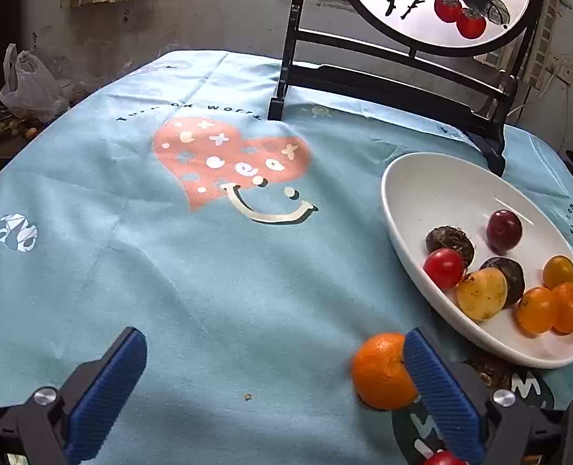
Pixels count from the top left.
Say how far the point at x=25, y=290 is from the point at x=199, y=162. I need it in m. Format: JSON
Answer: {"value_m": 0.188}
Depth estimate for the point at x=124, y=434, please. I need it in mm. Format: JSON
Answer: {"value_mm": 127}
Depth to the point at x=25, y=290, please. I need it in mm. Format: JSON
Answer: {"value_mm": 164}
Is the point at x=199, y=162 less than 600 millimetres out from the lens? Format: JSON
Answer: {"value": true}
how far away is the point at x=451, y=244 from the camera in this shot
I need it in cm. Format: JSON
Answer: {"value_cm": 23.0}
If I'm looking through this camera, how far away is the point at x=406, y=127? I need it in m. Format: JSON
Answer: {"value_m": 0.444}
